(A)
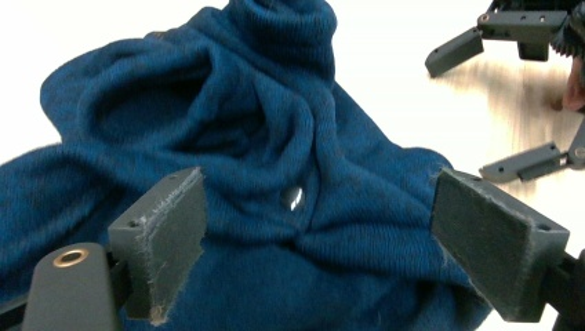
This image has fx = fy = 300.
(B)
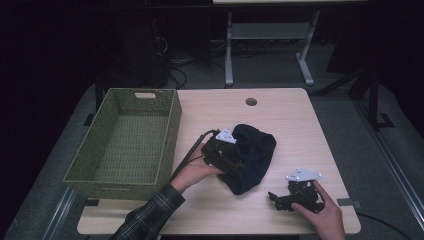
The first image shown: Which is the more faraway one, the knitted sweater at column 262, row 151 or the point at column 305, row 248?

The knitted sweater at column 262, row 151 is further away.

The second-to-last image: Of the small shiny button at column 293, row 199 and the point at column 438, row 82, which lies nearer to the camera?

Going with the small shiny button at column 293, row 199.

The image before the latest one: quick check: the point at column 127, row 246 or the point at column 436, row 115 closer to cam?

The point at column 127, row 246 is closest.

